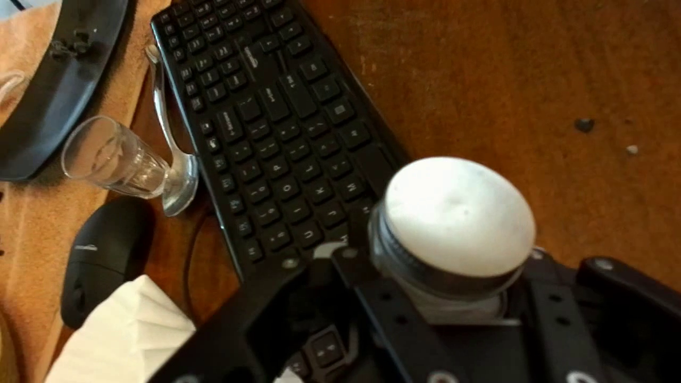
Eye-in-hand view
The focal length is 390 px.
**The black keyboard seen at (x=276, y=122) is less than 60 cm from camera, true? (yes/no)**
yes

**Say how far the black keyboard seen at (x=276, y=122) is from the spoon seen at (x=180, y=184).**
9.4 cm

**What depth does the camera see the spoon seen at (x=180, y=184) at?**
30.9 cm

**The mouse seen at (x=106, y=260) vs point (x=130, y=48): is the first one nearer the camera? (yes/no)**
yes

